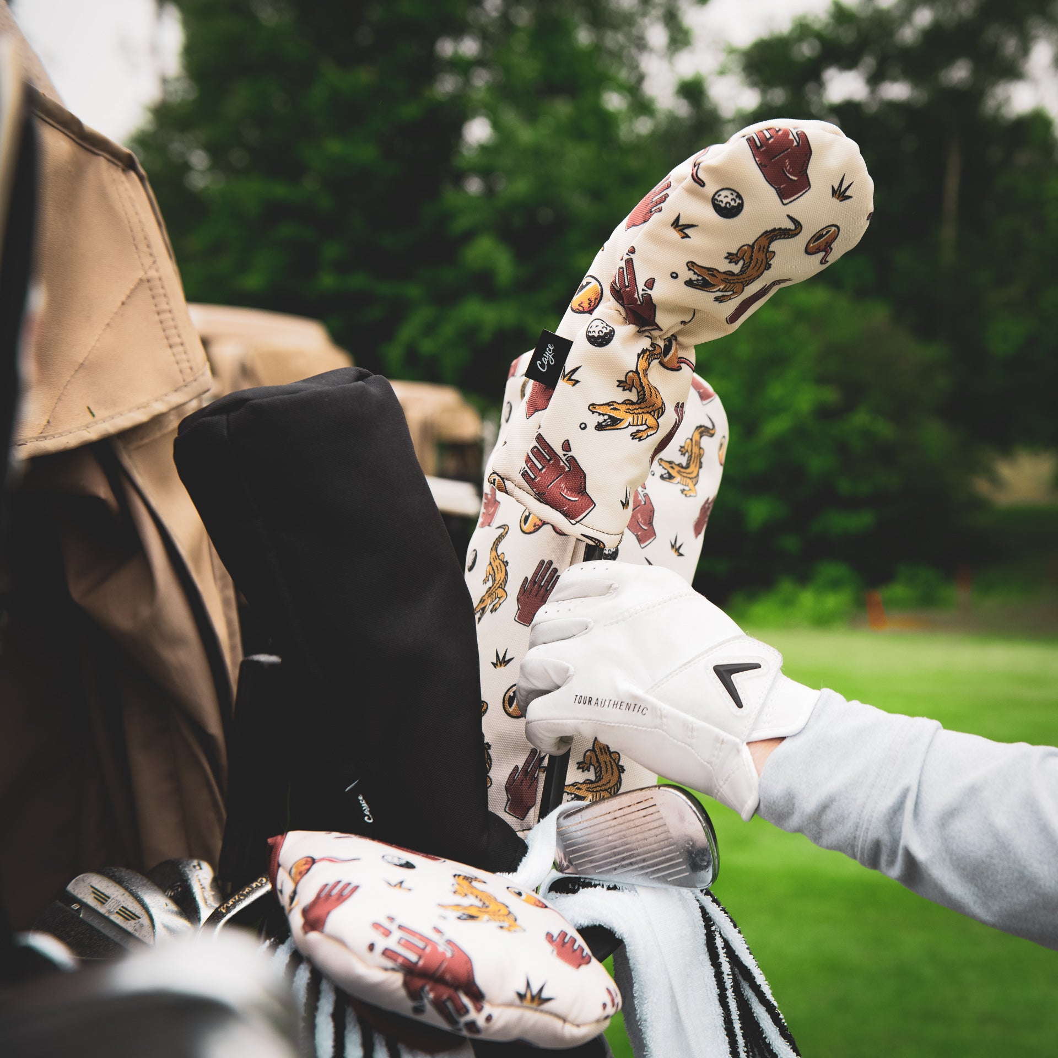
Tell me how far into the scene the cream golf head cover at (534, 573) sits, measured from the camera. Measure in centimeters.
67.5

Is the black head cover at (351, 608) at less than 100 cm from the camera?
yes

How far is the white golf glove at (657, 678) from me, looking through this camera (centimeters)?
57.2

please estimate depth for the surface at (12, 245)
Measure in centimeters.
38.0

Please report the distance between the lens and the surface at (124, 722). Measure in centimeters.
71.2

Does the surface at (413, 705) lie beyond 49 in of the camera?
no

